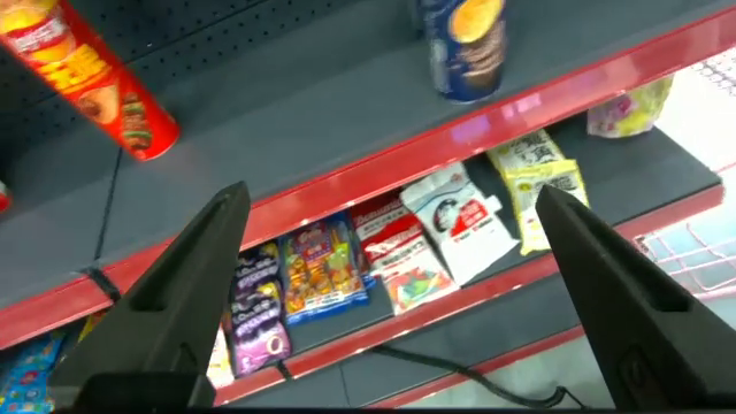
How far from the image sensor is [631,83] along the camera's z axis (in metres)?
0.366

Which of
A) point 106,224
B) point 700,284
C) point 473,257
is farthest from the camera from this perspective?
point 700,284

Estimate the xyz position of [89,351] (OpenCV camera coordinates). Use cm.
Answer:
(-5.0, 2.5, 6.8)

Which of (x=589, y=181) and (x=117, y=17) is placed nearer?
(x=117, y=17)

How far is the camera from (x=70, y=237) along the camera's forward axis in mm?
425

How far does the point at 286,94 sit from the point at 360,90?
3.84 inches

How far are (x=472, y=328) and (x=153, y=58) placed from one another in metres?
0.923

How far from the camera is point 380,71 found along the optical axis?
427mm

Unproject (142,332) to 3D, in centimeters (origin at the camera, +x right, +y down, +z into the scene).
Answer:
(-4.3, 2.3, 7.2)

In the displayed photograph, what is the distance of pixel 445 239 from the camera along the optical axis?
710 mm

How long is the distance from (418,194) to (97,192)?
20.33 inches

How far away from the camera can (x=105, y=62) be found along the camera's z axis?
0.383 meters

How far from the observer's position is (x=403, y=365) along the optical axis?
1.015 m

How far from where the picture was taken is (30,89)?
521 mm

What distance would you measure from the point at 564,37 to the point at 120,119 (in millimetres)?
472

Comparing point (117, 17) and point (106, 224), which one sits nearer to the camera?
point (106, 224)

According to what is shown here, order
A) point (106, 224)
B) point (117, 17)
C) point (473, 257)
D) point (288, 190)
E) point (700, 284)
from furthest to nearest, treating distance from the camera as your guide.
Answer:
point (700, 284) → point (473, 257) → point (117, 17) → point (106, 224) → point (288, 190)

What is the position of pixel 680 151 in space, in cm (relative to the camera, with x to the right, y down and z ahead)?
(60.4, -12.0, 73.1)

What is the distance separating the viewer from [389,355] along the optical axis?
3.395 ft

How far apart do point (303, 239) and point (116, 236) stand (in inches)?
16.34

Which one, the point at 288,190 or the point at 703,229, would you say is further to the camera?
the point at 703,229

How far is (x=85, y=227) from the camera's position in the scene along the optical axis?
429 mm

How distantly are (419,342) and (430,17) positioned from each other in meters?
0.889
